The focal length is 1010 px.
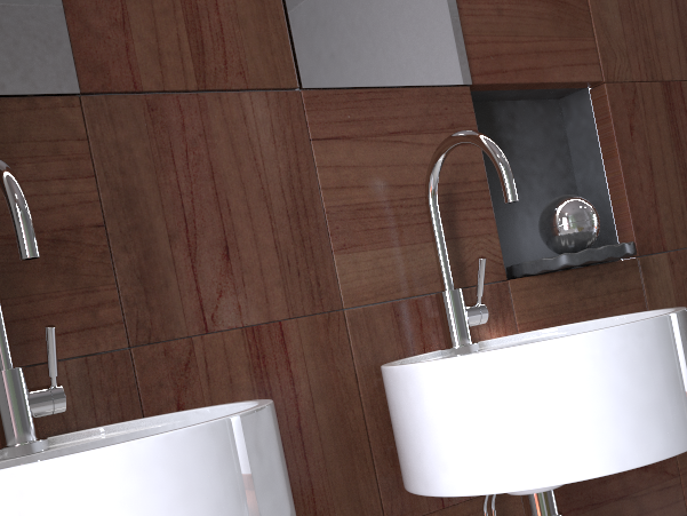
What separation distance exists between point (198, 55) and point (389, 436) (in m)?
0.59

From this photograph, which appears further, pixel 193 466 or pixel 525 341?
pixel 525 341

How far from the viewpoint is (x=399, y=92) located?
1562 millimetres

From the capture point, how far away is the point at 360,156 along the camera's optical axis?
1.50 m

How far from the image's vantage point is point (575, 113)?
1879mm

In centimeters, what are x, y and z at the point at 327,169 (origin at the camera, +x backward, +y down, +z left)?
(-147, -13, 2)

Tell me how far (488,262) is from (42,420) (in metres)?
0.72

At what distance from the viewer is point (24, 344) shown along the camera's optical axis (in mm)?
1212

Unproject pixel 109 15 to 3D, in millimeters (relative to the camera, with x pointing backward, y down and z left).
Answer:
(-1336, -304, 294)

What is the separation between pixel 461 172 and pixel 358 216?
0.70 feet

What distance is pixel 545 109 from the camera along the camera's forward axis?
1884mm

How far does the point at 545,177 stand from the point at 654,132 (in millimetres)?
222

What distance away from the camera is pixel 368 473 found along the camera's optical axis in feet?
4.66

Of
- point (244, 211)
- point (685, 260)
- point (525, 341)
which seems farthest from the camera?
point (685, 260)

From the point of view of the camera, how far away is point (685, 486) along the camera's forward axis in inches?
69.3

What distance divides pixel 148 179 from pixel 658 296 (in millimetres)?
961

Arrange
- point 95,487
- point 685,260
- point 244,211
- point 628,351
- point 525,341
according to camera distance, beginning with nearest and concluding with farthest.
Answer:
point 95,487
point 628,351
point 244,211
point 525,341
point 685,260

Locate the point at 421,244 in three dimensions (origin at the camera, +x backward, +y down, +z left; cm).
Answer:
(-154, -2, -12)

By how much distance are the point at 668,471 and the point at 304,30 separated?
0.98 meters

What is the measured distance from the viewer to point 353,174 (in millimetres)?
1493

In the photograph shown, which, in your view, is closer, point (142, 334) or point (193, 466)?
point (193, 466)

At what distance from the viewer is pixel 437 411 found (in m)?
1.20

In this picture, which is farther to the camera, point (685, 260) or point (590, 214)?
point (685, 260)
